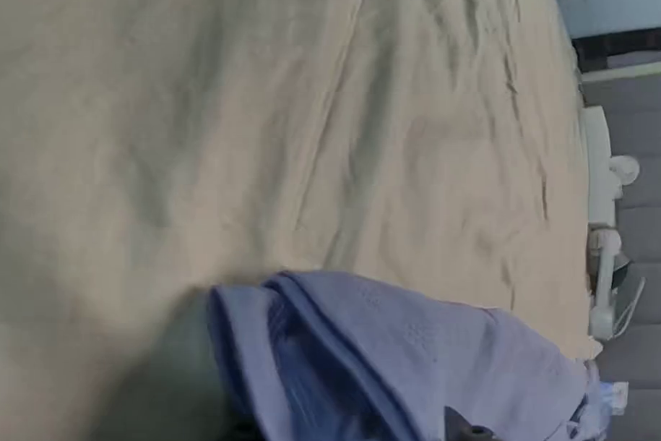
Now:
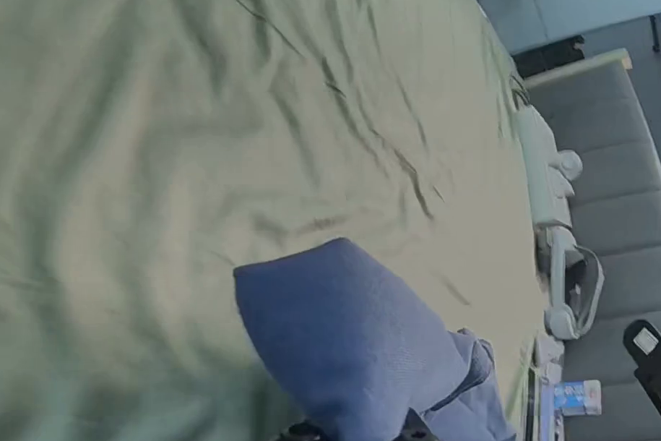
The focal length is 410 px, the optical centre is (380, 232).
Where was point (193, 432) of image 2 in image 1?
out of view
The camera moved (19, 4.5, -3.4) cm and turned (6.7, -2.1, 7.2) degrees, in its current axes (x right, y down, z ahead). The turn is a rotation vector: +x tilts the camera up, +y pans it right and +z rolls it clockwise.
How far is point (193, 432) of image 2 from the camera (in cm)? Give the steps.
In image 1: out of view, so can't triangulate
Depth by eye ≈ 18.7 cm
